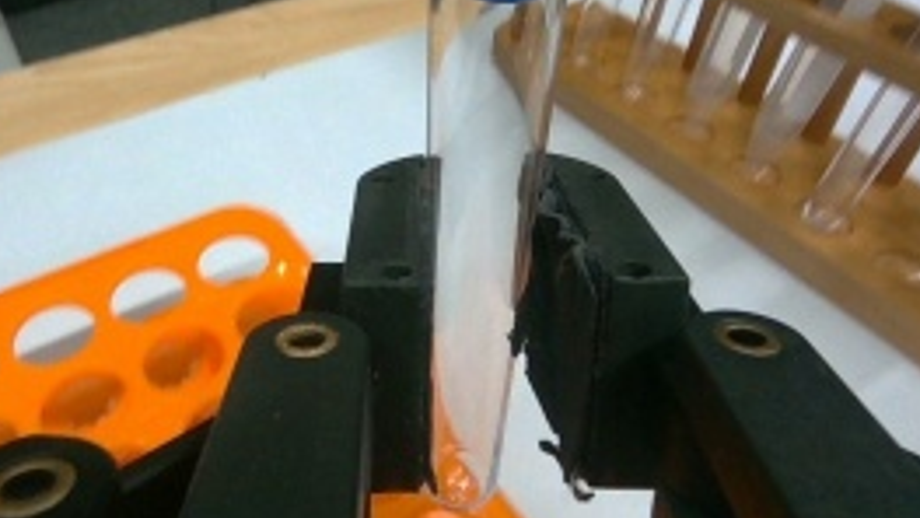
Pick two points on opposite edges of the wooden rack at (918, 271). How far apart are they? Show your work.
Actual size ~ 8.8 cm
Edge pixels: (778, 258), (886, 7)
Size in pixels = sqrt((886 - 778)**2 + (258 - 7)**2) = 273 px
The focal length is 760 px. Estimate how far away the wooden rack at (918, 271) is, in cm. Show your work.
Depth = focal length * actual size / size in pixels = 760 * 8.8 / 273 = 24.5 cm
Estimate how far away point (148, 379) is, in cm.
16.6
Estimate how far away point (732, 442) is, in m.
0.06
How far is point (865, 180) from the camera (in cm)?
24.8
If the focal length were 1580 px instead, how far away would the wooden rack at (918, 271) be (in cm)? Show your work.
Depth = focal length * actual size / size in pixels = 1580 * 8.8 / 273 = 50.9 cm
